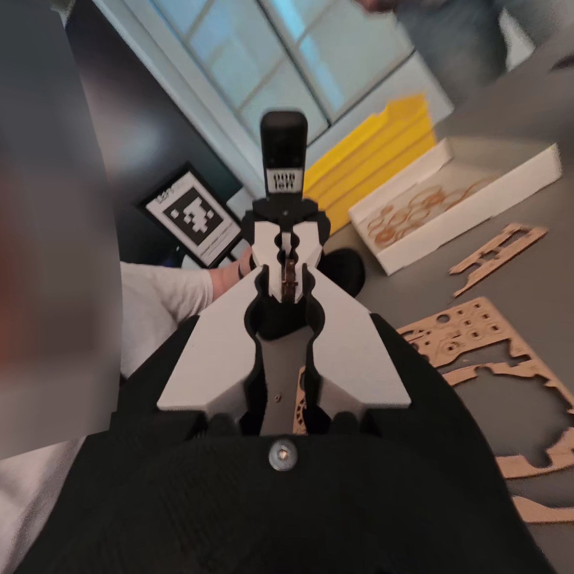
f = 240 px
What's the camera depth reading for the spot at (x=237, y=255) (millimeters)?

Approx. 1465 millimetres

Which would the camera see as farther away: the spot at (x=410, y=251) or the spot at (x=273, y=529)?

The spot at (x=410, y=251)

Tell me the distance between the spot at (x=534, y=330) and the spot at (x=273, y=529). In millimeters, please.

Approx. 197 millimetres

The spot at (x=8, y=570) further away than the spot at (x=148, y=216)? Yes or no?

No

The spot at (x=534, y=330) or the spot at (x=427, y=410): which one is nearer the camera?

The spot at (x=427, y=410)

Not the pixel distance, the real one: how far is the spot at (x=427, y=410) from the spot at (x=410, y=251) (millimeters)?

Approx. 237 millimetres

